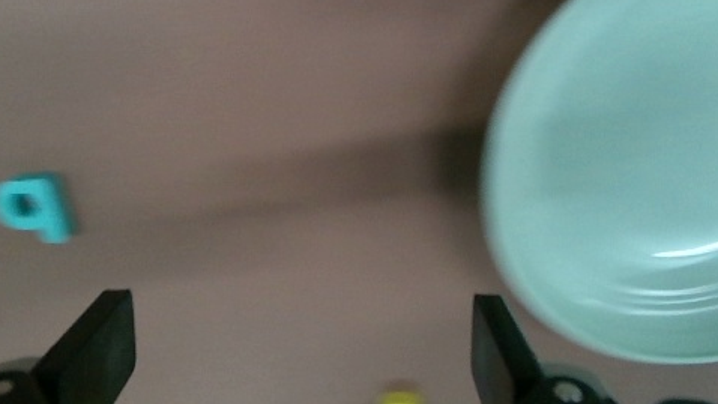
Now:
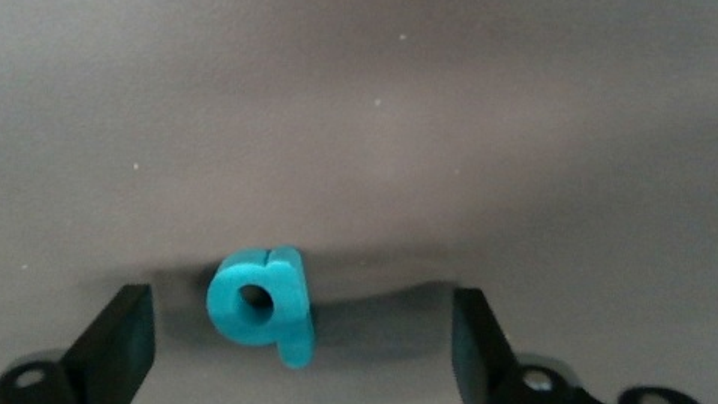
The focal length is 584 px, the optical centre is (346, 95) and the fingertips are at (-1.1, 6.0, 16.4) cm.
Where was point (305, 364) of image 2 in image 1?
[62, 241]
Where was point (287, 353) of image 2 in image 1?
[46, 234]
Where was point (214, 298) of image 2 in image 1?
out of view
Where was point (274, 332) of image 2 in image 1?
[36, 222]
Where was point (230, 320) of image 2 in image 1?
[6, 214]
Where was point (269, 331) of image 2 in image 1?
[33, 221]
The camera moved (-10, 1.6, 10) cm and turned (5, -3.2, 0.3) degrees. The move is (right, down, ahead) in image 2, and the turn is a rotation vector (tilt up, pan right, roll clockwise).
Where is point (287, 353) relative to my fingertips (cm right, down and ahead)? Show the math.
Match in image 1: (46, 234)
Lens distortion: small
With the camera's turn undone = (46, 234) rotated by (-5, 3.2, -0.3) degrees = (80, 286)
Shift in x = 80 - 287 = -207 px
Pixels from centre = 80 - 346 = -266 px
Depth = (focal length · move right - pixels from centre · move ahead) / shift = (584 · (-10) - (-266) · 10) / (-207) = (-5840 - (-2660)) / (-207) = -3180 / (-207) = 15.4 cm
Right of the camera = (x - centre x) · depth / focal length = (287 - 346) · 15.4 / 584 = -1.6 cm
Down from the camera = (y - centre y) · depth / focal length = (353 - 95) · 15.4 / 584 = 6.8 cm
Offset = (right, down, depth) - fingertips = (-1.6, 6.8, 15.4) - (-1.1, 6.0, 16.4) = (-0.5, 0.8, -1.0) cm
Is that point where the fingertips would close? yes
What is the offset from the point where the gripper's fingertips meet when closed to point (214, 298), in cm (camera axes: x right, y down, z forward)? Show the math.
Match in image 1: out of view, so can't triangulate
Depth ≈ 14.4 cm
Right of the camera = (x - centre x) · depth / focal length = (214 - 346) · 14.4 / 584 = -3.3 cm
Down from the camera = (y - centre y) · depth / focal length = (298 - 95) · 14.4 / 584 = 5.0 cm
Offset = (right, down, depth) - fingertips = (-3.3, 5.0, 14.4) - (-1.1, 6.0, 16.4) = (-2.2, -1.0, -2.0) cm
Is that point where the fingertips would close? maybe
